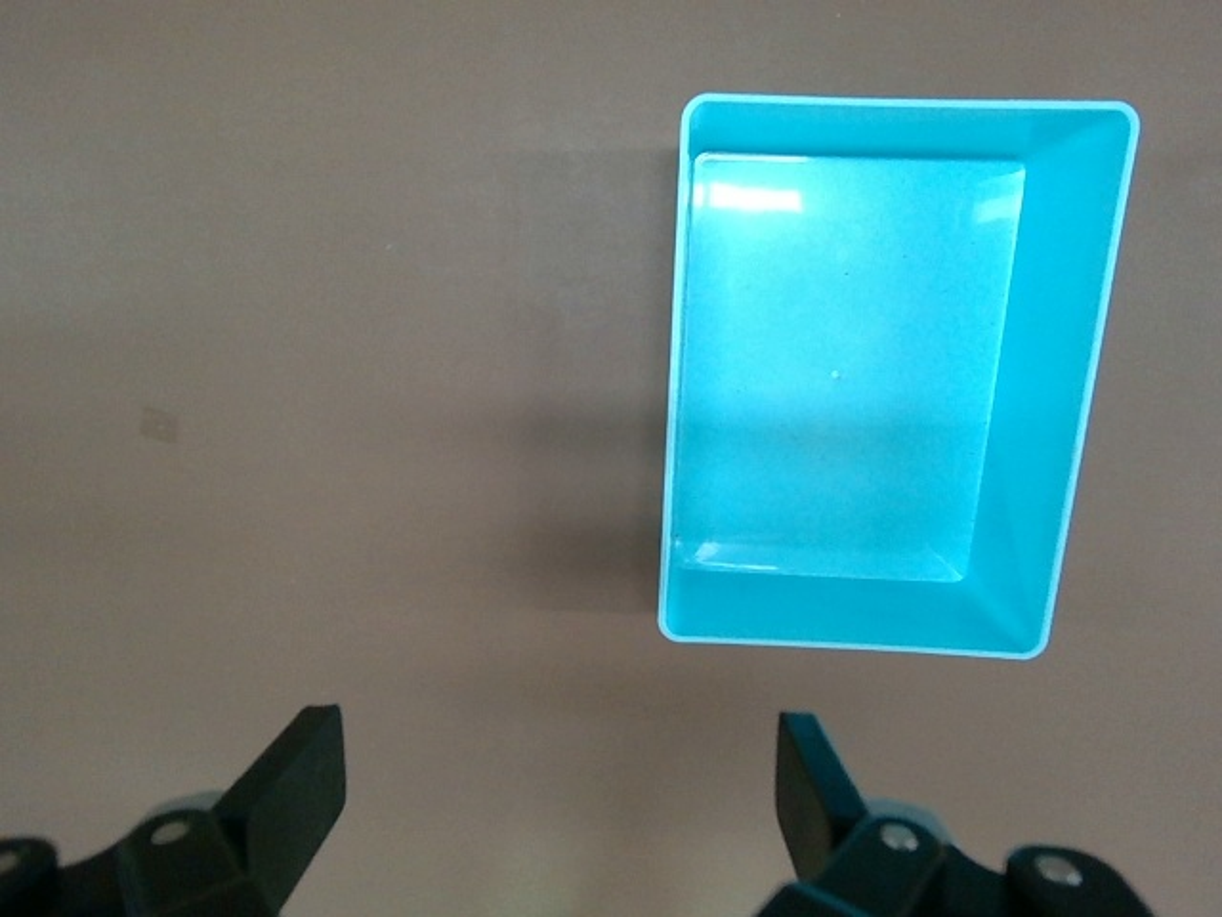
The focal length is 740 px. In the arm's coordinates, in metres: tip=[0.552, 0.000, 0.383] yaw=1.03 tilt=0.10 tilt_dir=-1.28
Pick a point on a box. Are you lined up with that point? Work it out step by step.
Box: at (1077, 383)
Spot straight below the gripper: (632, 442)
Offset right in the picture ≈ 0.263 m
Offset up in the picture ≈ 0.049 m
Picture right, in the arm's axes = (cos(yaw), sin(yaw)) = (cos(1.03), sin(1.03)) = (0.515, 0.857)
Picture up, in the arm's axes = (-sin(yaw), cos(yaw)) = (-0.857, 0.515)
Move = offset right × picture right + offset up × picture up = 0.263 × (0.515, 0.857) + 0.049 × (-0.857, 0.515) = (0.093, 0.251) m
Goal = tip + move = (0.552, 0.000) + (0.093, 0.251) = (0.645, 0.251) m
Distance to move = √(0.093² + 0.251²) = 0.268 m
Lined up (within 0.02 m)? 0.268 ≥ 0.02, so no
